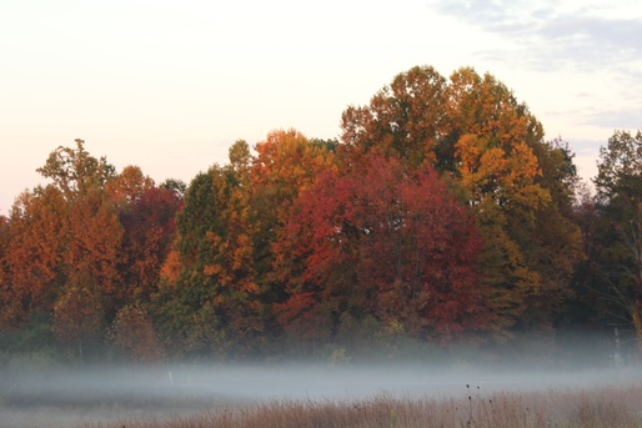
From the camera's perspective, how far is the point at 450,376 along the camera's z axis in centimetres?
6104

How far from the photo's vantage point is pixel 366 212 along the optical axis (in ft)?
231

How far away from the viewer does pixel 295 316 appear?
74410 mm

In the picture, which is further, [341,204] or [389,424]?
[341,204]

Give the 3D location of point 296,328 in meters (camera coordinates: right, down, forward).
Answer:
(-1.39, 6.57, 73.06)

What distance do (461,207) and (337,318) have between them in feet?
32.3

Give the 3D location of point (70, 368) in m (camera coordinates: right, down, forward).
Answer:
(-14.17, 8.80, 73.30)

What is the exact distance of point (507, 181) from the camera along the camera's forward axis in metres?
74.5

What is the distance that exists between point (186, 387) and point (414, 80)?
26.5 m

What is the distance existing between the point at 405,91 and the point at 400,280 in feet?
54.0

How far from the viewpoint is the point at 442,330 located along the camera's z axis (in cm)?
6712

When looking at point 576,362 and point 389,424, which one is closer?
point 389,424

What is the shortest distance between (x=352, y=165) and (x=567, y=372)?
20.0 metres

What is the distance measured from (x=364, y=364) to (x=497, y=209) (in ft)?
45.8

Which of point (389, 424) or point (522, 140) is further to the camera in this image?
point (522, 140)

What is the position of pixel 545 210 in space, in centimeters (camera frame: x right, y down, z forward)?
(1356, -24, 7670)

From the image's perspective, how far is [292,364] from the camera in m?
70.7

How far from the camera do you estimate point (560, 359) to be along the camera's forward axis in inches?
2823

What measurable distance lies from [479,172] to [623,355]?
1349cm

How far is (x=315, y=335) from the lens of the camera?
71778 mm

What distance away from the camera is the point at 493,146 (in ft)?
249
